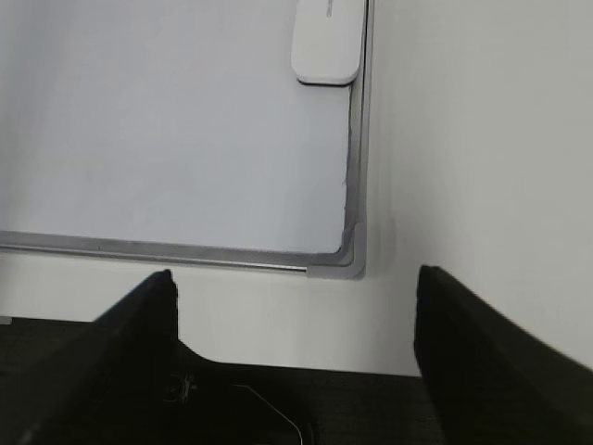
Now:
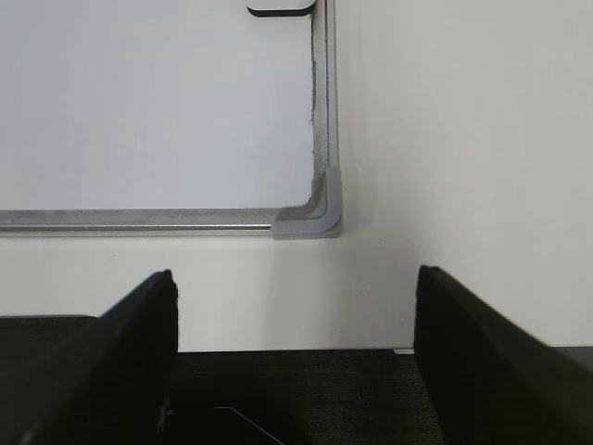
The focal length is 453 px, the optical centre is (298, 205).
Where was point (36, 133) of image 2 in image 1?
[118, 175]
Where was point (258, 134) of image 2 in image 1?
[300, 189]
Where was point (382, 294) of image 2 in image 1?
[394, 332]
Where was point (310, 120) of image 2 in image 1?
[344, 181]
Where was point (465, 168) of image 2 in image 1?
[470, 230]
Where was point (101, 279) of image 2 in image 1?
hidden
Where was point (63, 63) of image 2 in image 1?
[141, 115]
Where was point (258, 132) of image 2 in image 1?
[300, 187]
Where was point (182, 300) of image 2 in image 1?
[231, 323]
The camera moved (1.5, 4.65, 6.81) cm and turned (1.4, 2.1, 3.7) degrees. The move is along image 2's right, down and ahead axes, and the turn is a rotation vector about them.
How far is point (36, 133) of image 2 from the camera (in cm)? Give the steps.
Same point in image 1: (118, 175)
Lens distortion: small
Corrected for the turn = (118, 175) rotated by (-1.4, -2.1, -3.7) degrees = (97, 198)
Disparity in y = 198 - 133 = 65 px
Pixels from centre = 198 - 205 = -7 px
Depth = (focal length × move down - pixels from centre × move ahead) / disparity = (453 × 4.65 - (-7) × 6.81) / 65 = (2106.45 - (-47.67)) / 65 = 2154.12 / 65 = 33.1 cm
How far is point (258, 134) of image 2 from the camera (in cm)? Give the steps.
Same point in image 1: (300, 189)
Lens distortion: small
Corrected for the turn = (300, 189) rotated by (-1.4, -2.1, -3.7) degrees = (283, 201)
Disparity in y = 201 - 134 = 67 px
Pixels from centre = 201 - 205 = -4 px
Depth = (focal length × move down - pixels from centre × move ahead) / disparity = (453 × 4.65 - (-4) × 6.81) / 67 = (2106.45 - (-27.24)) / 67 = 2133.69 / 67 = 31.8 cm
